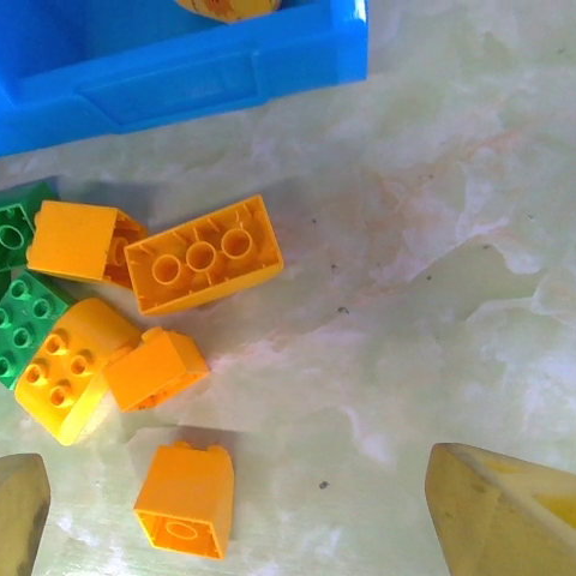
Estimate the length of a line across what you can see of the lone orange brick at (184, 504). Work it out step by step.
Real size ≈ 4.3 cm
Edge pixels: (179, 553), (192, 445)
Apparent size = √((192 - 179)² + (553 - 445)²) = 109 px
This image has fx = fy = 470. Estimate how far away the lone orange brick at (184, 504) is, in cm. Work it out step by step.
Distance from the camera = focal length · real size / apparent size = 470 · 4.3 / 109 = 18.5 cm
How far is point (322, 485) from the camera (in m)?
0.189
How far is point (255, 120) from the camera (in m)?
0.224
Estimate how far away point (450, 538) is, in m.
0.085
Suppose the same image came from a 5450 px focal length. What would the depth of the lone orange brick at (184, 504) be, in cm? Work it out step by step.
Distance from the camera = focal length · real size / apparent size = 5450 · 4.3 / 109 = 215.0 cm
